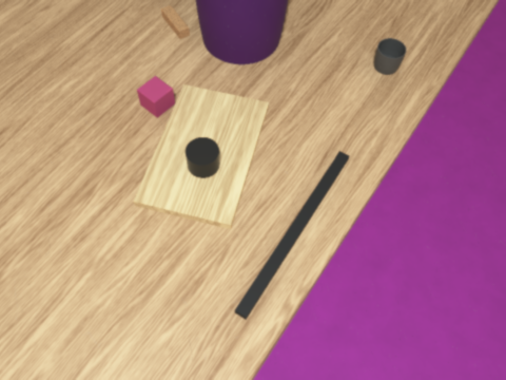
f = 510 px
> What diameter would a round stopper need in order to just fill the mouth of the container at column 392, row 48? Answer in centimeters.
3.7
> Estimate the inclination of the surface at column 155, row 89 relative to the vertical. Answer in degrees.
90
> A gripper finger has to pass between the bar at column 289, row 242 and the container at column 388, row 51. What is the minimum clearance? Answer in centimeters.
15.7
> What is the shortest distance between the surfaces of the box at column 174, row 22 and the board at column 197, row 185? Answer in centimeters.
9.9
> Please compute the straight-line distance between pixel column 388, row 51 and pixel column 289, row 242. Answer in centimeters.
33.9
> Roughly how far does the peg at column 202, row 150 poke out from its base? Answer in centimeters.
2.9
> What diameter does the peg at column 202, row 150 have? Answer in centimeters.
4.1
